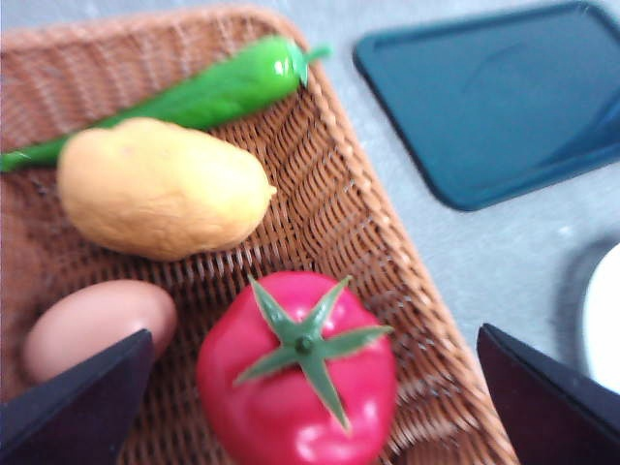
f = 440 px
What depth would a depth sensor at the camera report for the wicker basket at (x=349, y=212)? ~0.221 m.
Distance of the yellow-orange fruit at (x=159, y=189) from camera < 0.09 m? No.
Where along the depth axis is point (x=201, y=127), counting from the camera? ~0.244 m.
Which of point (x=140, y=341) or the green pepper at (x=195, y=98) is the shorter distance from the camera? Point (x=140, y=341).
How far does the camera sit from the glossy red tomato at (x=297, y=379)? ~0.151 m.
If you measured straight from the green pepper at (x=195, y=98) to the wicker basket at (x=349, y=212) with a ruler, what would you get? ~0.104 m.
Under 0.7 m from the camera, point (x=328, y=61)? Yes.
